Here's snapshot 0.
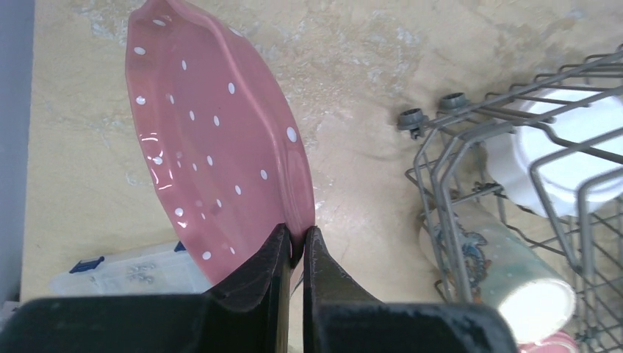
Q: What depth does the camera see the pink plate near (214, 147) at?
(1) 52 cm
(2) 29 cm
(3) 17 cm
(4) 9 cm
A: (3) 17 cm
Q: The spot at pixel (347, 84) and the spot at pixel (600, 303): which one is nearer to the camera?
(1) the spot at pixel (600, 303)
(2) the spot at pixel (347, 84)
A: (2) the spot at pixel (347, 84)
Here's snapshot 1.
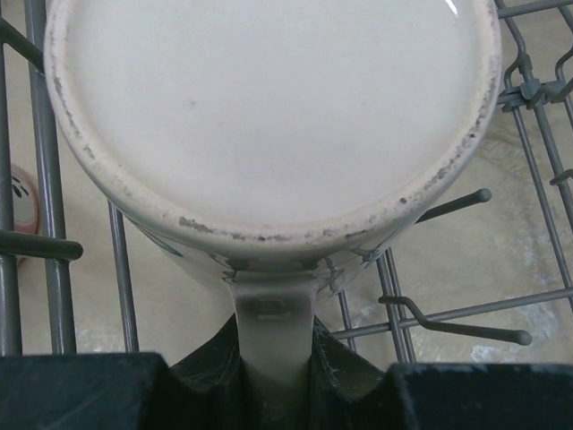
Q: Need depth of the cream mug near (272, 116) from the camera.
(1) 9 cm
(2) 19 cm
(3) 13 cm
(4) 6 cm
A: (4) 6 cm
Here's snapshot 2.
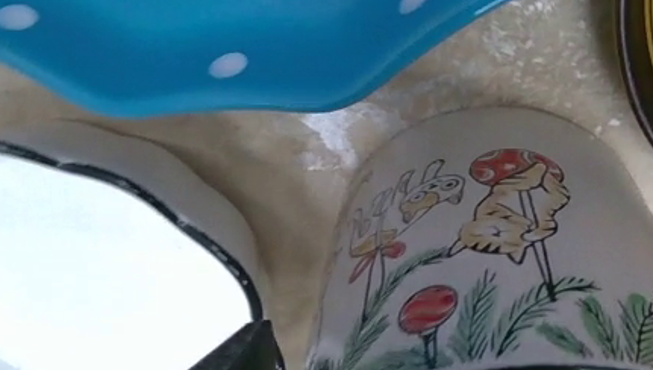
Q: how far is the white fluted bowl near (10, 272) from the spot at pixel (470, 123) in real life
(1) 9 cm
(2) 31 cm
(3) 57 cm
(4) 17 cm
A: (4) 17 cm
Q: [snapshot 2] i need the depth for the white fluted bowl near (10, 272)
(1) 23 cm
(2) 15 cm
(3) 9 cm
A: (1) 23 cm
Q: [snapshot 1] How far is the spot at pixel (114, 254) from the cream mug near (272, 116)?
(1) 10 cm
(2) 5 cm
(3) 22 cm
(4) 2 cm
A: (3) 22 cm
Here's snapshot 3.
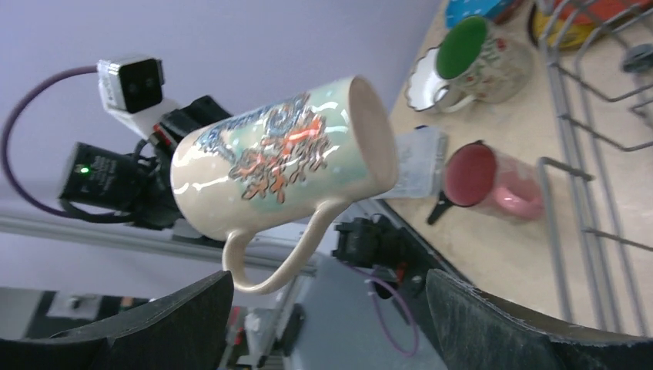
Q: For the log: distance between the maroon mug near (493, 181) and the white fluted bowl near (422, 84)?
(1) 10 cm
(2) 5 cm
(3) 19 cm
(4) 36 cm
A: (4) 36 cm
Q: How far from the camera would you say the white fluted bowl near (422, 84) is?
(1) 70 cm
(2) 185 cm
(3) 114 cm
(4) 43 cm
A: (1) 70 cm
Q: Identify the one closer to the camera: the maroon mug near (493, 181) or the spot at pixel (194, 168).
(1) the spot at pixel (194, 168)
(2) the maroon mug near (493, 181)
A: (1) the spot at pixel (194, 168)
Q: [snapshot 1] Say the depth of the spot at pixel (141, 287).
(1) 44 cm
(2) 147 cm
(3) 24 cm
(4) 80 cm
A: (3) 24 cm
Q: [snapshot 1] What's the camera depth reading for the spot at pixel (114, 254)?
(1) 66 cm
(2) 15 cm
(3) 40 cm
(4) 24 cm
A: (4) 24 cm
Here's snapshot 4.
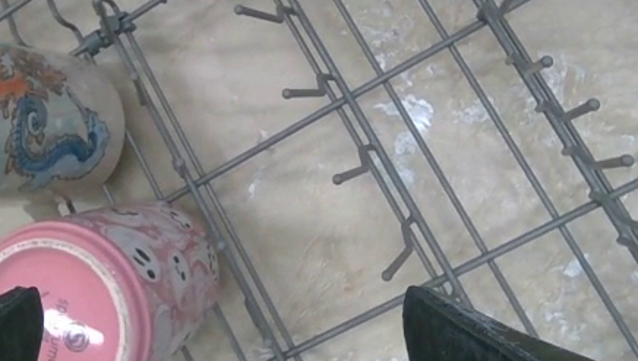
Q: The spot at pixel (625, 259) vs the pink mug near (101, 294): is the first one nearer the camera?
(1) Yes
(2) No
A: (2) No
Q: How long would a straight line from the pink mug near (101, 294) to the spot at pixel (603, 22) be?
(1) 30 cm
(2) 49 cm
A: (1) 30 cm
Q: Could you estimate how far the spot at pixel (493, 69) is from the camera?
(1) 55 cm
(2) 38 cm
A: (2) 38 cm
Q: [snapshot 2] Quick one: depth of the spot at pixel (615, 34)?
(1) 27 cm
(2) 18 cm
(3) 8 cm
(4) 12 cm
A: (2) 18 cm
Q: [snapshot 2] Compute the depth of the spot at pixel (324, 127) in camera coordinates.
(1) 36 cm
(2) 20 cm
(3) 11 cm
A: (2) 20 cm
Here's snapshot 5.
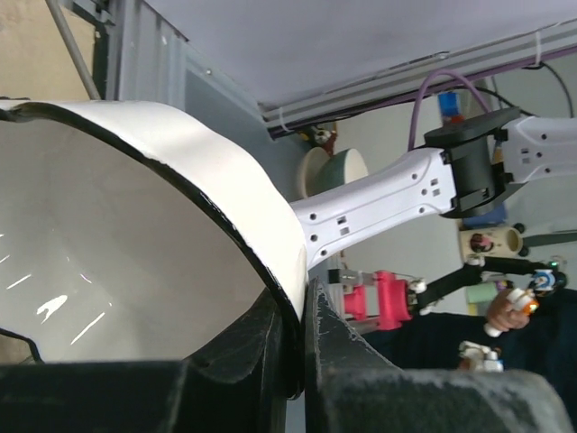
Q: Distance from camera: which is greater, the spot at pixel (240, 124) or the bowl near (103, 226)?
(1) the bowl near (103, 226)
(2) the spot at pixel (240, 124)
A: (2) the spot at pixel (240, 124)
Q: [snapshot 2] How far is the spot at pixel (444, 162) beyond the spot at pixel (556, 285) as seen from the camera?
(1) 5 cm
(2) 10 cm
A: (1) 5 cm
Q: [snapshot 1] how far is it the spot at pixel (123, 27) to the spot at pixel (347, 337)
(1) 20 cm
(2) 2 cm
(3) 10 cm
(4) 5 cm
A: (1) 20 cm
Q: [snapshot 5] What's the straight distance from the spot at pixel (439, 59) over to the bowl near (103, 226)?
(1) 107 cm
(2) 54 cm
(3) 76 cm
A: (2) 54 cm
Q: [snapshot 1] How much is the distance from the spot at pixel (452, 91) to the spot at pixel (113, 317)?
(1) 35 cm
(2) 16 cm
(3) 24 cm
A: (3) 24 cm
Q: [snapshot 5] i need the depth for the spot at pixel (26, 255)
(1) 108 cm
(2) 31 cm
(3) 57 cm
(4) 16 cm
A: (4) 16 cm
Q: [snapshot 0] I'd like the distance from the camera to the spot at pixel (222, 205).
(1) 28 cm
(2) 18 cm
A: (2) 18 cm
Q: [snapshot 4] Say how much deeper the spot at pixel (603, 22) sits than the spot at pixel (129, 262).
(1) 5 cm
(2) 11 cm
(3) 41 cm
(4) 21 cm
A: (2) 11 cm
